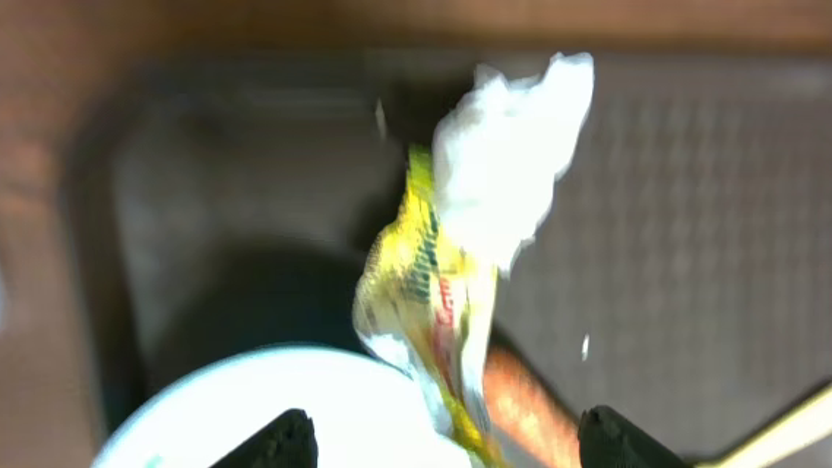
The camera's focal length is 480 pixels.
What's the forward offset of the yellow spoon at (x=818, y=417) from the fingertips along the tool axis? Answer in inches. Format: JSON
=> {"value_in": 5.5}
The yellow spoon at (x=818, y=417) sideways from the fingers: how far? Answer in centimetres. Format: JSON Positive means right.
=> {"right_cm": 22.3}
